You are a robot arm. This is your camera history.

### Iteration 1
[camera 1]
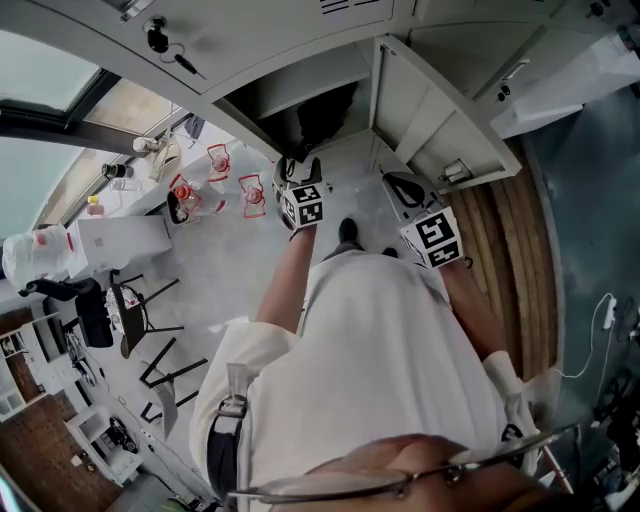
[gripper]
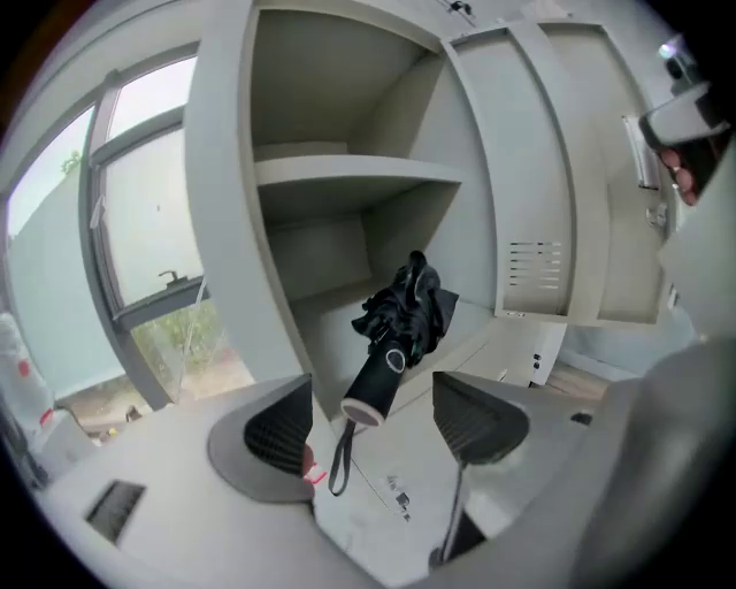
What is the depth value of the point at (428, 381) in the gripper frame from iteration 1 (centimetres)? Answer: 14.5 centimetres

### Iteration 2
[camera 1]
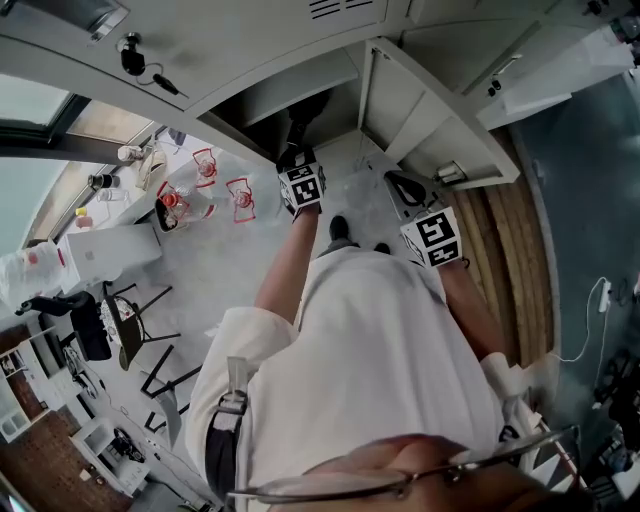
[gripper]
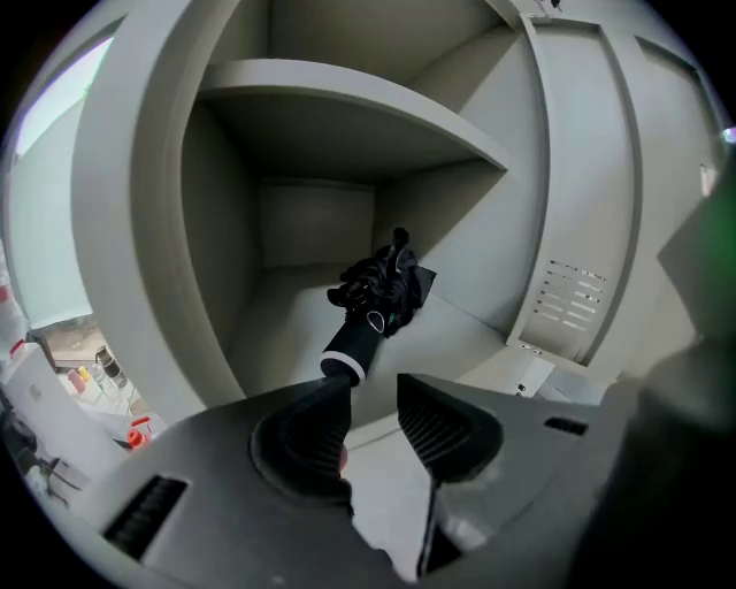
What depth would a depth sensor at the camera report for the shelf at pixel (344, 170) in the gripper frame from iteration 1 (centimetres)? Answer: 14.2 centimetres
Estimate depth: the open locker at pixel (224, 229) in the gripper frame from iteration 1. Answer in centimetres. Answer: 6.2 centimetres
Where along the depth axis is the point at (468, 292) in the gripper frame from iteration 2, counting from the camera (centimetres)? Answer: 22.0 centimetres
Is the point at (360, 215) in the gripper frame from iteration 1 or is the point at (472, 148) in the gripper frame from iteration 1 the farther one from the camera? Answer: the point at (360, 215) in the gripper frame from iteration 1
